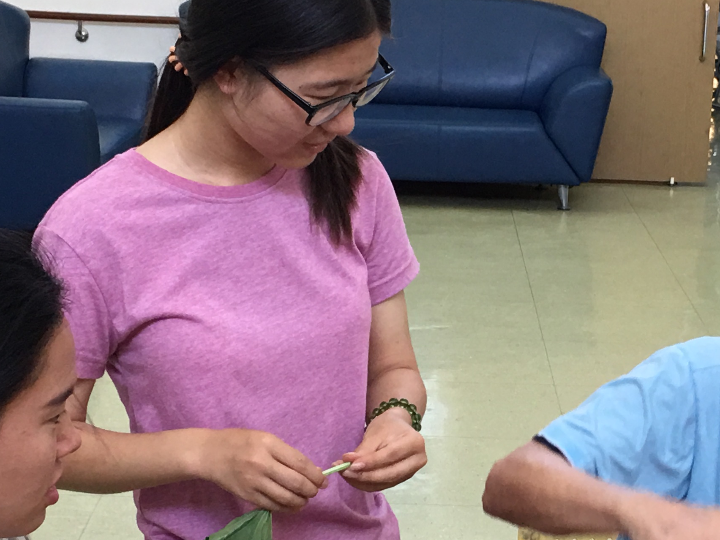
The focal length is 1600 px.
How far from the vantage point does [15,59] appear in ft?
27.1

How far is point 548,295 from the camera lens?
6.87 meters

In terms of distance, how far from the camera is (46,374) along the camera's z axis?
146cm

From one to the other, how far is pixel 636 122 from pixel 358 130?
1.83 metres

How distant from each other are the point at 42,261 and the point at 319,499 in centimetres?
60

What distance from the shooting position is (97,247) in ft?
6.33

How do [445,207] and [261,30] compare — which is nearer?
[261,30]

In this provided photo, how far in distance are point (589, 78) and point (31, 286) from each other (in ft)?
24.2

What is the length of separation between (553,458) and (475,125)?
671 centimetres

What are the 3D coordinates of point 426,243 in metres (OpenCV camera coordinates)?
(0.33, -0.13, 7.91)

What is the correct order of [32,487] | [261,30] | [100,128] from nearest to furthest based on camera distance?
[32,487]
[261,30]
[100,128]

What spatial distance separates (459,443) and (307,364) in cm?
301

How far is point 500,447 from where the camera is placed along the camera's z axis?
16.3 ft

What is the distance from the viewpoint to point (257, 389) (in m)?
2.00

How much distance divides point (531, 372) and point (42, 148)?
2422 mm

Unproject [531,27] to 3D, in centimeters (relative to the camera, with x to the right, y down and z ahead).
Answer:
(96, -134, 897)

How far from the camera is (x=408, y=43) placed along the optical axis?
8975mm

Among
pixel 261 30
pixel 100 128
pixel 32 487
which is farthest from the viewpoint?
pixel 100 128

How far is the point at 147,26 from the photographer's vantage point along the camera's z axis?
9.40 metres

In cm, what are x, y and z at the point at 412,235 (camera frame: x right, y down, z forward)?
(27, -17, 808)

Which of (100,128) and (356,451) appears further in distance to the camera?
(100,128)

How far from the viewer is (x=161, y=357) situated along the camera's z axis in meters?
1.97

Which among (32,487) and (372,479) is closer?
(32,487)
